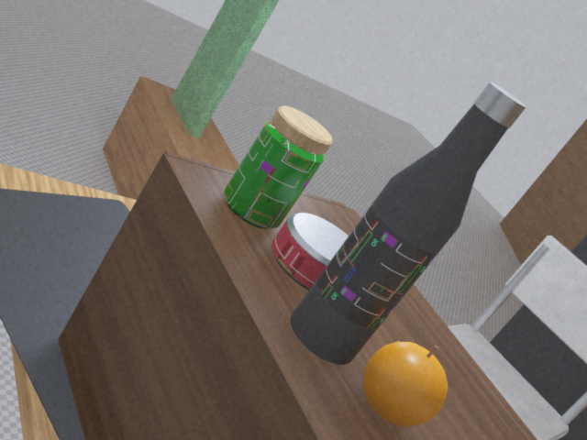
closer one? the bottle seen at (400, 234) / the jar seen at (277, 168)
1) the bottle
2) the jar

1

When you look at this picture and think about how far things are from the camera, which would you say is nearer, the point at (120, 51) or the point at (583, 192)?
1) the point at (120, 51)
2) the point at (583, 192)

1

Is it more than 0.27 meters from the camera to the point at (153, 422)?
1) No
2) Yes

2

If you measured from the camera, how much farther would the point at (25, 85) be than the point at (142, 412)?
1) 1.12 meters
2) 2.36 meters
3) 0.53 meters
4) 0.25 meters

2

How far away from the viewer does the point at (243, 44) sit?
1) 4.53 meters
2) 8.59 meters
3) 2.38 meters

3

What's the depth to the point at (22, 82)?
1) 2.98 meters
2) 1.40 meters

1

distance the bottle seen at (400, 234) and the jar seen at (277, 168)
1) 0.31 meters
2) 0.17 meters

2

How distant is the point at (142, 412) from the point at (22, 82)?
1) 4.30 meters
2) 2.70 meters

2

